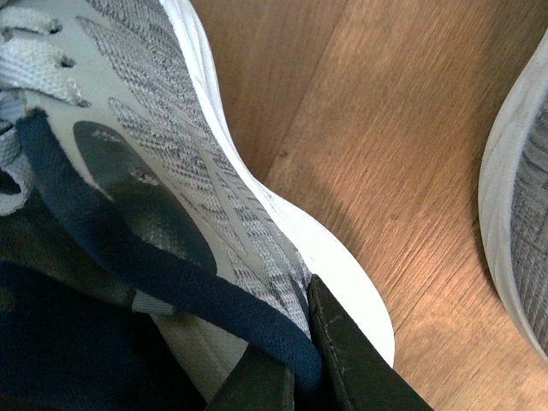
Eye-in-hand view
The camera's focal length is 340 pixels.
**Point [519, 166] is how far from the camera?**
5.5 inches

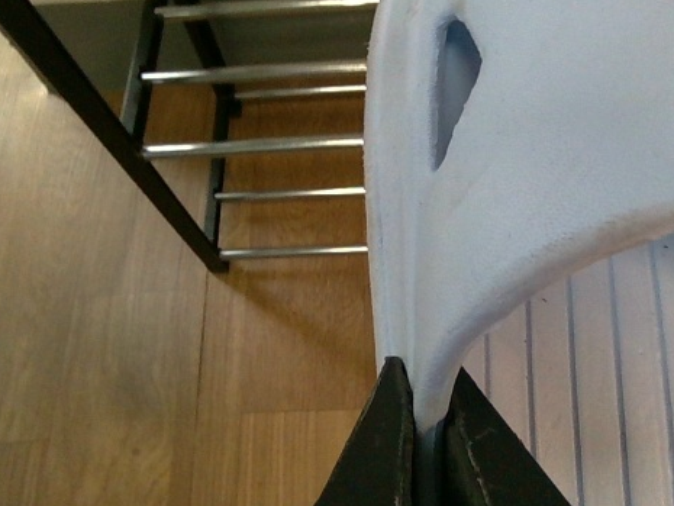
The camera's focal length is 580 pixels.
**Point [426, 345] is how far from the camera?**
3.2 inches

